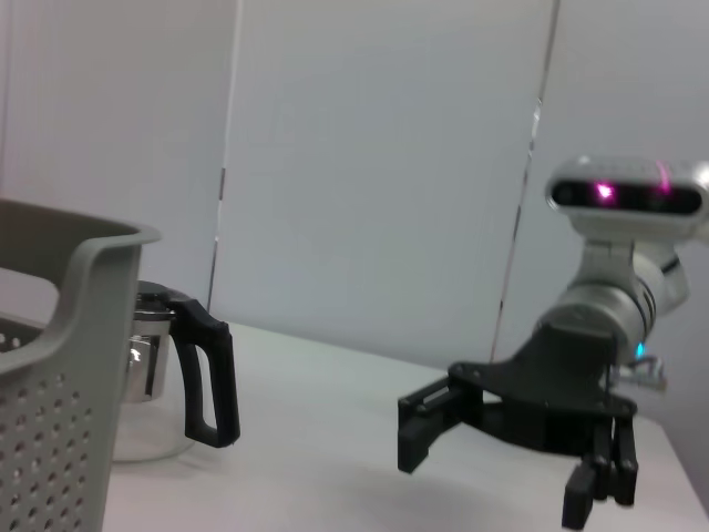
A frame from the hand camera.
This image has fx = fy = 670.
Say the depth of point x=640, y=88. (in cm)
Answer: about 80.4 centimetres
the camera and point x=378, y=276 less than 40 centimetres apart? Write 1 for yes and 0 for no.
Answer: 0
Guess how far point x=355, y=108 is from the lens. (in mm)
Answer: about 875 millimetres
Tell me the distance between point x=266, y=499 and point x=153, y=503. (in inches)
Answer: about 3.0 inches
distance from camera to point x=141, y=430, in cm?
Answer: about 53.7 centimetres
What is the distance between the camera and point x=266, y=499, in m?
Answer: about 0.479 metres
